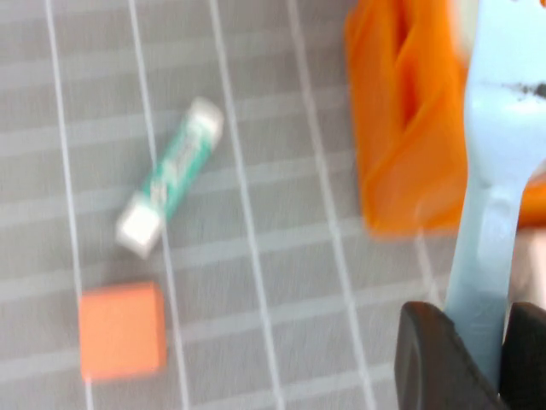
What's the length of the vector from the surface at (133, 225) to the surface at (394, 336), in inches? Around 6.4 inches.
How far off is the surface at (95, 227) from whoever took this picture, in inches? Around 12.0 inches.
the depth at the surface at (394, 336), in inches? Around 11.9 inches.
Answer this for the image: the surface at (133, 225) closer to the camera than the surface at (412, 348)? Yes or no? No
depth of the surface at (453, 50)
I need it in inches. The surface at (453, 50) sits about 7.8 inches away.
